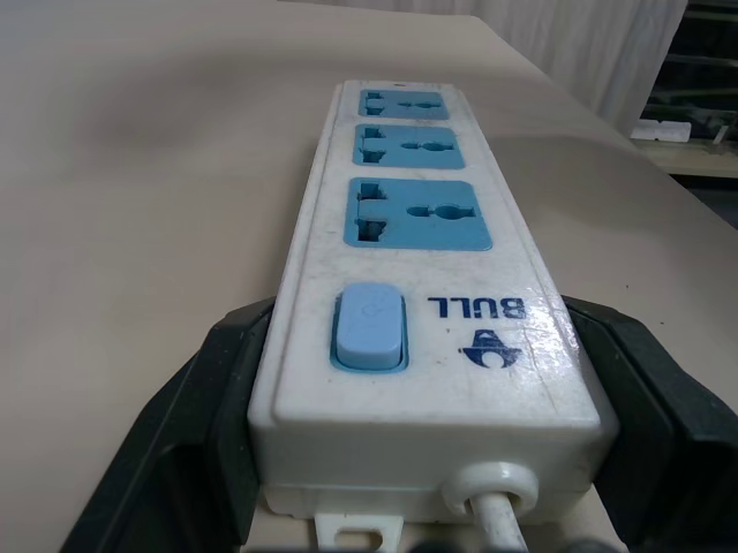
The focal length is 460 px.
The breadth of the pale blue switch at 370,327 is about 1.1 cm.
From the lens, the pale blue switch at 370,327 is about 7.6 cm away.
